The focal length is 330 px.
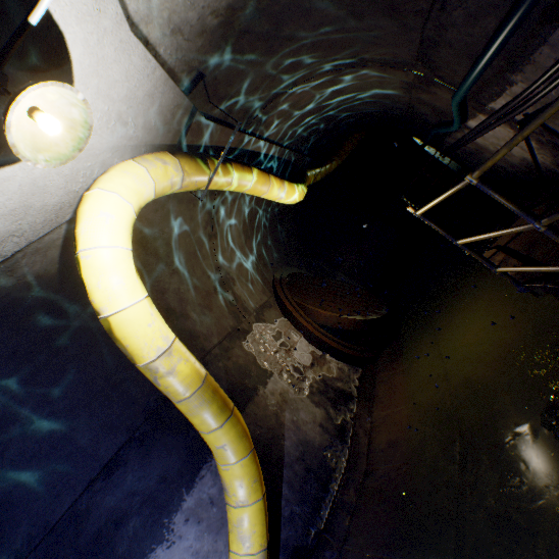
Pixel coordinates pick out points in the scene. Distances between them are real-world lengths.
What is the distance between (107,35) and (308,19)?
1.86 m

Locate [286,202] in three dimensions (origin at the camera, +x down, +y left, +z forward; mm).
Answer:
(-1401, -122, 6086)

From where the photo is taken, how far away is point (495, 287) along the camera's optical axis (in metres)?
5.94

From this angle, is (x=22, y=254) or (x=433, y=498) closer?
(x=22, y=254)

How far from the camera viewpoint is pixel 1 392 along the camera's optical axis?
10.3 feet

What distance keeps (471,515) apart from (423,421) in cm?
156

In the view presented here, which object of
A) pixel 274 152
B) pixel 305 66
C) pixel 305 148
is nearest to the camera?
pixel 305 66

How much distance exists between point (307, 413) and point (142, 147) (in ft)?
13.6

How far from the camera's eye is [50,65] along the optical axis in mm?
2119

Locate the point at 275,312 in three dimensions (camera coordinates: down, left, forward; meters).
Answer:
(0.71, 0.07, 6.73)

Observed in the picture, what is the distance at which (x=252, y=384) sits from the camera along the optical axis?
15.5ft

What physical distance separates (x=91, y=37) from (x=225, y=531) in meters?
4.75

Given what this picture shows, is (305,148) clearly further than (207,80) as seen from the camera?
Yes

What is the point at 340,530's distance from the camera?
12.6 feet

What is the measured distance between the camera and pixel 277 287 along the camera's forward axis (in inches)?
287

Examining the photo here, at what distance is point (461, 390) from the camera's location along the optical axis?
4.66 meters

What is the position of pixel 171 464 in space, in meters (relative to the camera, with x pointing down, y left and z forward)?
(2.21, 1.28, 3.78)

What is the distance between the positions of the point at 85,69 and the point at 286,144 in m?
4.88

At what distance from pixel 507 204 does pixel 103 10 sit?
2.86 m

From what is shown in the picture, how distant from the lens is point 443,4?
2754 mm

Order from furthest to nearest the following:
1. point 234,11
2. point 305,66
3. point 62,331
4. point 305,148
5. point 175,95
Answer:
point 305,148 → point 305,66 → point 62,331 → point 175,95 → point 234,11

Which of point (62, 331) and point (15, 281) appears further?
point (62, 331)

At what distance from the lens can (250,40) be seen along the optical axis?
3281mm
